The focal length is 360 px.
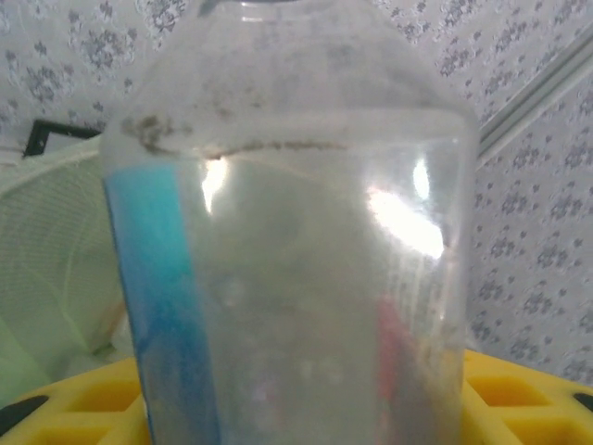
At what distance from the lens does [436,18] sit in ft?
1.578

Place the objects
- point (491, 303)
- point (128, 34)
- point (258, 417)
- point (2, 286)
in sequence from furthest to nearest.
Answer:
point (491, 303) → point (128, 34) → point (2, 286) → point (258, 417)

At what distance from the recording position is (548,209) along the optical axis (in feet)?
2.045

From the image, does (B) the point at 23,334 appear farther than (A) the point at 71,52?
No

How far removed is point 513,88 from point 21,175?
71.7 centimetres

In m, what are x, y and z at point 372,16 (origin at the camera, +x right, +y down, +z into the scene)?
(0.085, -0.249, 0.434)

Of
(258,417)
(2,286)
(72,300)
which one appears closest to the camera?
(258,417)

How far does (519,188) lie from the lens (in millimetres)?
668

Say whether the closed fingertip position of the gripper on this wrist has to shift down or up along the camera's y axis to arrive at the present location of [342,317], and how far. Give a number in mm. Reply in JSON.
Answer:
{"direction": "up", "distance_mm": 20}

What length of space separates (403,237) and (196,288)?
35 mm

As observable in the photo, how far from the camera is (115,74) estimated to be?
1.427 ft

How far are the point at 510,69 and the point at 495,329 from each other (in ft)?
1.537

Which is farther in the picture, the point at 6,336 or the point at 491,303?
the point at 491,303

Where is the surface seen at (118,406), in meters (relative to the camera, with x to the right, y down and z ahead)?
(-0.035, 0.036, 0.070)

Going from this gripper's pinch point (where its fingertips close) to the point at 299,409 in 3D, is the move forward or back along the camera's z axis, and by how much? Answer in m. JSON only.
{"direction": "back", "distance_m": 0.037}

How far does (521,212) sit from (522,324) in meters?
0.203

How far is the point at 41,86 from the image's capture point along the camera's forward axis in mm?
424

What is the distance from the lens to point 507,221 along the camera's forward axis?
684 mm

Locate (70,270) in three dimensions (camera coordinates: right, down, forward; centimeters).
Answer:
(-14.1, 2.9, 22.0)

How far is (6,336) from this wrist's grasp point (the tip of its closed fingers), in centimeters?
18.1

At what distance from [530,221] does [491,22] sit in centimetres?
34.3

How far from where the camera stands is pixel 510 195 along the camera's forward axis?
2.234 feet

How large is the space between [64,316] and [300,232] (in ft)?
0.828

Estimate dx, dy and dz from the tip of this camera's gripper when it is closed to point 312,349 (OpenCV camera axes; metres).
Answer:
(0.001, -0.015, -0.036)

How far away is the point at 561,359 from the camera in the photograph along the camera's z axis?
1.938ft

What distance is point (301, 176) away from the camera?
2.31 inches

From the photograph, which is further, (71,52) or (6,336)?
(71,52)
